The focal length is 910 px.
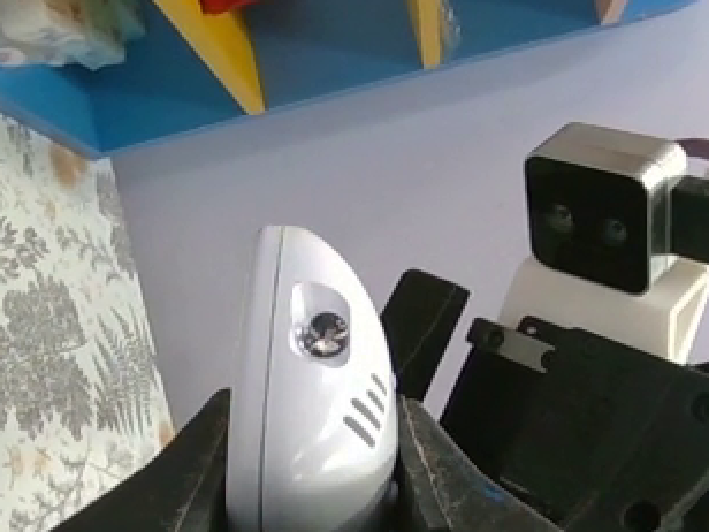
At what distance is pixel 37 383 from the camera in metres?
0.515

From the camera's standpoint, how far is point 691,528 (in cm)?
22.0

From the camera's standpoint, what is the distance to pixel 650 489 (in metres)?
0.215

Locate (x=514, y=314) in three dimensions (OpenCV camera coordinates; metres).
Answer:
(0.051, 0.016, 0.289)

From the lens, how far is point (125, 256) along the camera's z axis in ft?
2.395

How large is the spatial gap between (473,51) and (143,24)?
0.243 meters

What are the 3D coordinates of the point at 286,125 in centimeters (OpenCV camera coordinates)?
(-5.9, -12.1, 79.2)

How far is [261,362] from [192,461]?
0.018m

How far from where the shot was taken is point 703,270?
0.873 feet

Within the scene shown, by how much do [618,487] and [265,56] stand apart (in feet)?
1.743

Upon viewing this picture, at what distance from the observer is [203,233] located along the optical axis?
797 millimetres

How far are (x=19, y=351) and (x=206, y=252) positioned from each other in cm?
30.3

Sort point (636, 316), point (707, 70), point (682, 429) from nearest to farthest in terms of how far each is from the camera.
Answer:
point (682, 429)
point (636, 316)
point (707, 70)

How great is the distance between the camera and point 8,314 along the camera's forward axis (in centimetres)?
50.0

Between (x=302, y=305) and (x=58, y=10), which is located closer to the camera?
(x=302, y=305)

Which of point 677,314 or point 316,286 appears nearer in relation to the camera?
point 316,286

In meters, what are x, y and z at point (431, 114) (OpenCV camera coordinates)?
(0.066, -0.129, 0.781)

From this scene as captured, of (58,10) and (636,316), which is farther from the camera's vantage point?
(58,10)

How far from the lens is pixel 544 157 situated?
0.855 ft

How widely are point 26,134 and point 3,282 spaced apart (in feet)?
0.414

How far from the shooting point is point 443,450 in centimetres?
11.6

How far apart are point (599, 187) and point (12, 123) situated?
433 mm

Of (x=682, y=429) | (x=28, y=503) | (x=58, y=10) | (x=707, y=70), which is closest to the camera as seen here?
(x=682, y=429)
